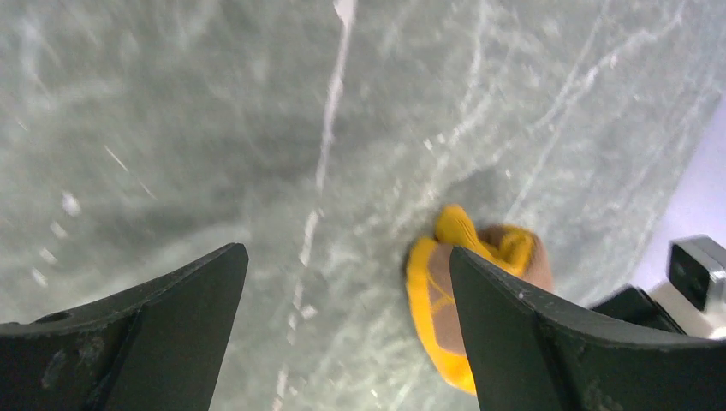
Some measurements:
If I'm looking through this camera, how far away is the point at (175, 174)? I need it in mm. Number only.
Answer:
148
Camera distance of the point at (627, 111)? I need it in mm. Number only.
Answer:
356
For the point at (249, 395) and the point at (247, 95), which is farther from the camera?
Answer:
point at (249, 395)
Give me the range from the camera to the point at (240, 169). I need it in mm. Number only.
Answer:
163
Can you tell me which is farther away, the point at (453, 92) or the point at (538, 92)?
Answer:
point at (538, 92)
